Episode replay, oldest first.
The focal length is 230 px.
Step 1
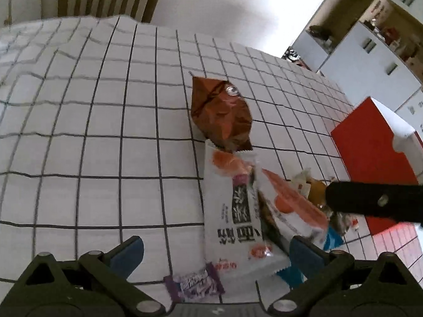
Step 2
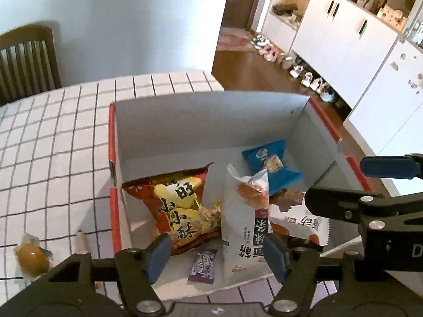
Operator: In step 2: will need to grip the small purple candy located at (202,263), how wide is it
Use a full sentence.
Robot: The width of the small purple candy located at (202,263) is 2.4 cm.
